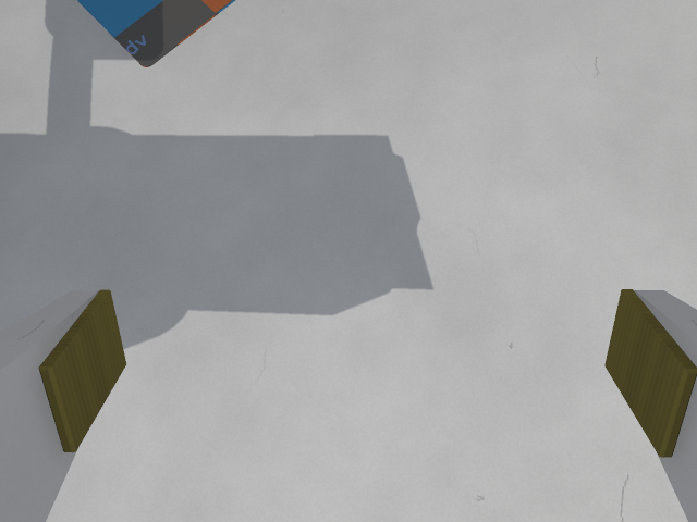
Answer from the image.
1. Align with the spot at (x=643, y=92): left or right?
The spot at (x=643, y=92)? right.
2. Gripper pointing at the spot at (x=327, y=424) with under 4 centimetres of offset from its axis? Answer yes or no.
no
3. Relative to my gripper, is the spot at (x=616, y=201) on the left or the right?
Looks like right.
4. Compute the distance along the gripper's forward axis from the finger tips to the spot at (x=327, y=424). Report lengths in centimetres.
Close to 5.1 centimetres.
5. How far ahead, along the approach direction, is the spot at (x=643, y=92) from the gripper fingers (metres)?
0.128 metres along the approach axis.
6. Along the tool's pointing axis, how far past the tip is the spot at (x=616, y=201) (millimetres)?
Close to 99 millimetres.
